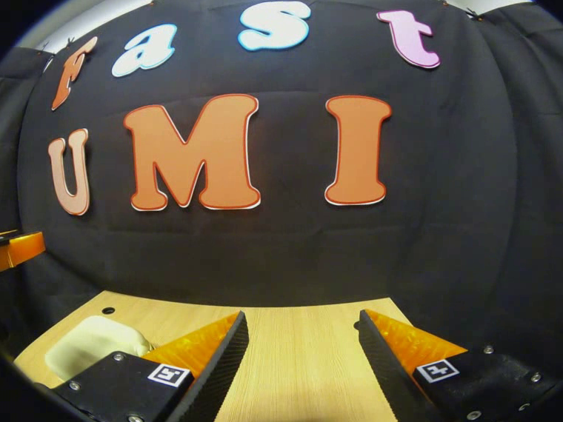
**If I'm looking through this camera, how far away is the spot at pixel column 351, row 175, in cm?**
It's about 53.8 centimeters away.

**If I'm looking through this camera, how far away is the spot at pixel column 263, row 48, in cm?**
It's about 44.0 centimeters away.

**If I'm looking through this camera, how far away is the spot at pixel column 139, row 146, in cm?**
It's about 50.6 centimeters away.

